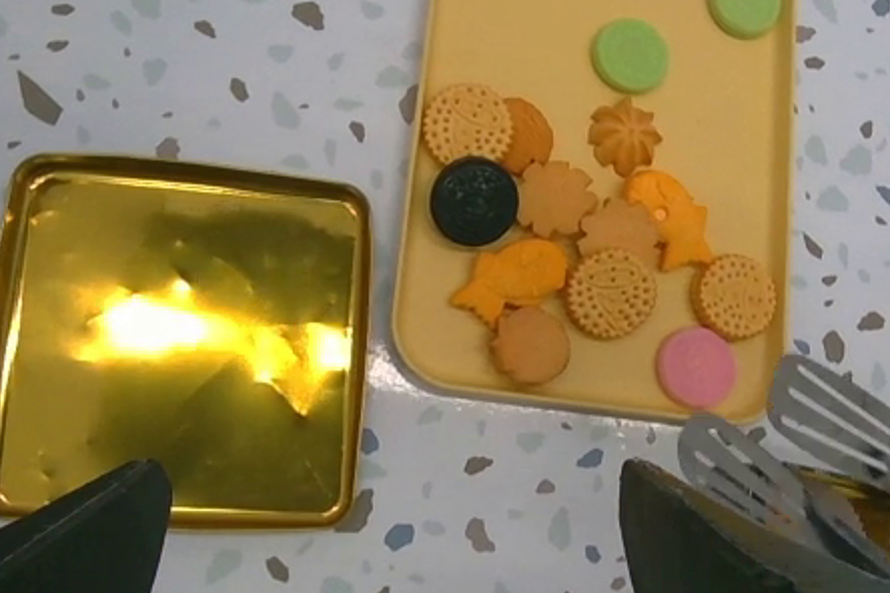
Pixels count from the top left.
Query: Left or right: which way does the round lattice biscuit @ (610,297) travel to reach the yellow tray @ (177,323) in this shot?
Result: Left
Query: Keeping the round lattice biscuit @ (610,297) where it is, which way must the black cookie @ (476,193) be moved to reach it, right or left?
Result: Right
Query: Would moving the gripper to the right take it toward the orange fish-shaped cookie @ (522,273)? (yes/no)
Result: Yes
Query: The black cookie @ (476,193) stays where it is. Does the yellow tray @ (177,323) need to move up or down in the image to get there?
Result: Up
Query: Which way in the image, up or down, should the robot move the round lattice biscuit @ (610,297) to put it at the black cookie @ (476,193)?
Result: Up
